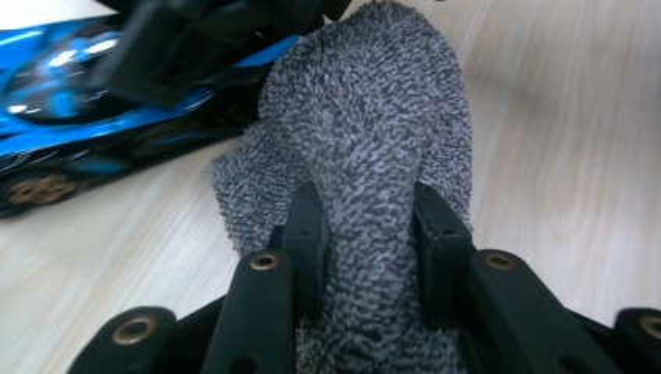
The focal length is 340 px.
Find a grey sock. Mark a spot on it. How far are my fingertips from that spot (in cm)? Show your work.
Where the fingertips would meet: pixel (359, 209), depth ≈ 11.4 cm
Grey sock: pixel (373, 123), depth ≈ 8.7 cm
Ahead = object depth − fingertip depth = 8.7 − 11.4 = -2.7 cm
Right of the fingertips ≈ 0.1 cm
Down from the fingertips ≈ -2.4 cm
Distance = √(ahead² + right² + down²) = √((-2.7)² + 0.1² + (-2.4)²) = 3.6 cm
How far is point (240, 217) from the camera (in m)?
0.111
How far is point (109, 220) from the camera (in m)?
0.127
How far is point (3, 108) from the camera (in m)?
0.117
